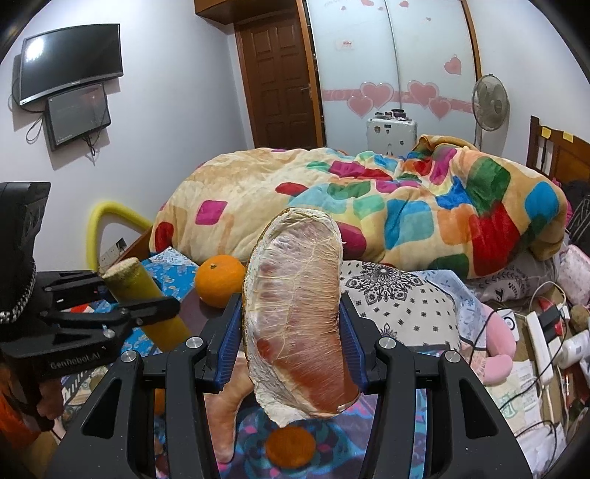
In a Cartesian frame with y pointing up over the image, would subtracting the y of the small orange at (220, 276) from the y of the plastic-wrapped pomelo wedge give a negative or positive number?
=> negative
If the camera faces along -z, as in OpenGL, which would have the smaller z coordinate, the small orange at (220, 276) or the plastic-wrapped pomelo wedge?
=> the small orange
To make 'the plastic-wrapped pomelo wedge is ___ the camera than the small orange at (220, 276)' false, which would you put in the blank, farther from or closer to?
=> farther from
